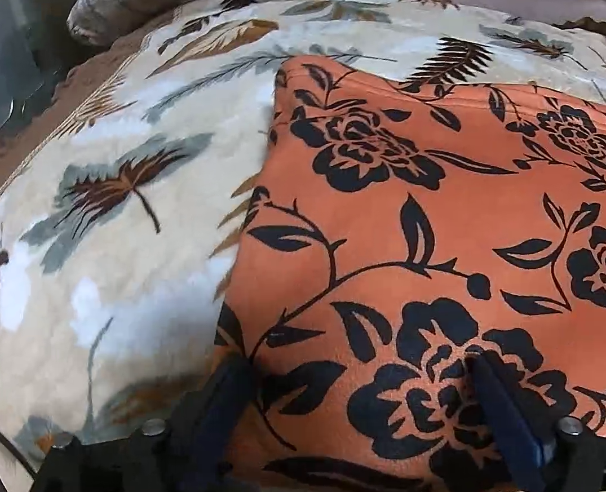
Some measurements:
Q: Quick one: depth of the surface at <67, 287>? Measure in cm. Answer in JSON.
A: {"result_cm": 17.4}
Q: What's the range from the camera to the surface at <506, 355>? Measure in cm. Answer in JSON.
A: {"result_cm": 10.2}
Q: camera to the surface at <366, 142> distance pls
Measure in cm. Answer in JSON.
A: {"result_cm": 17.2}
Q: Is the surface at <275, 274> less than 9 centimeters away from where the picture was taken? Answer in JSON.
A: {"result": false}
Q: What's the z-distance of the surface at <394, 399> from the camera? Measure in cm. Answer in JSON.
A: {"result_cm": 9.8}
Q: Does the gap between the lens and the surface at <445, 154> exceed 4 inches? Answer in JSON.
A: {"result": true}
